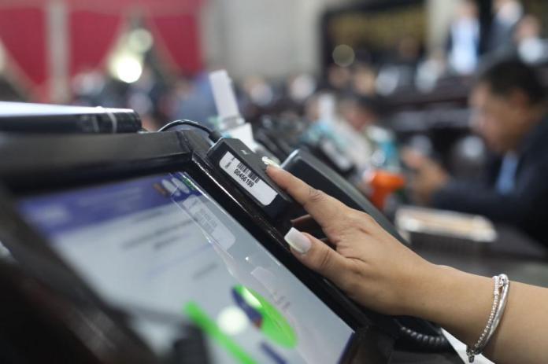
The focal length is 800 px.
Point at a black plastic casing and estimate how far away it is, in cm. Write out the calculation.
Pixel: (255, 168)
Endpoints: (219, 140), (286, 211)
Span in the image = sqrt((286 - 219)^2 + (211 - 140)^2) = 98 px
True span ≈ 8.0 cm
Distance from the camera = focal length * true span / span in the image = 800 * 8.0 / 98 = 65.3 cm
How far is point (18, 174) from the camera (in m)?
0.469
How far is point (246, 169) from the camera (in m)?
0.648
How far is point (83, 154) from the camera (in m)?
0.509
